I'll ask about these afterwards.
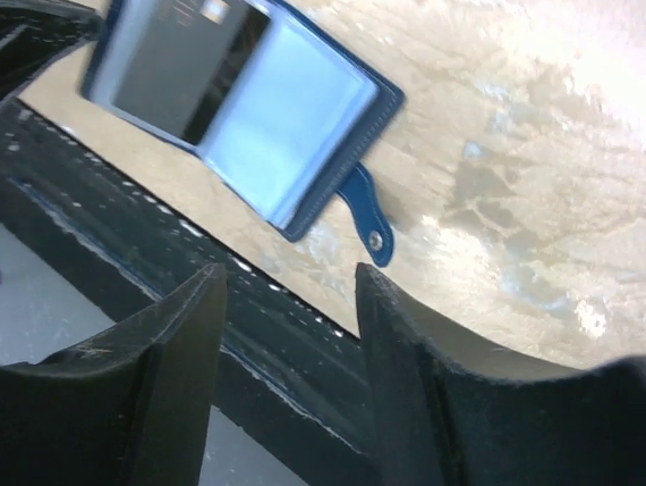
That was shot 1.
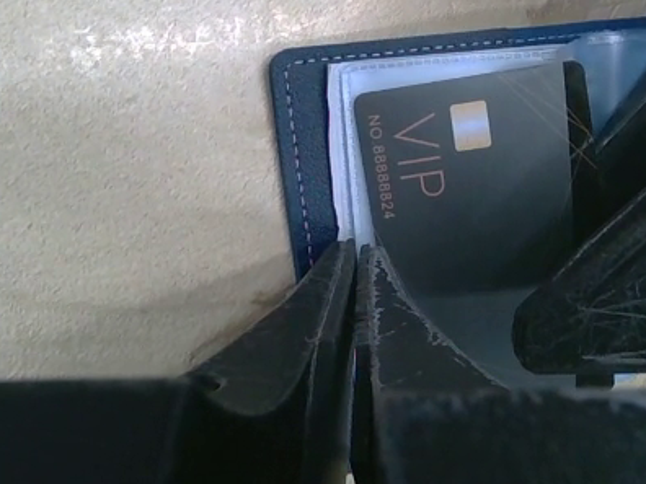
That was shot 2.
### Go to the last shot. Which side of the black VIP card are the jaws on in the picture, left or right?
left

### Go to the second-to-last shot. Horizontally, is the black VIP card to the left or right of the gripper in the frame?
left

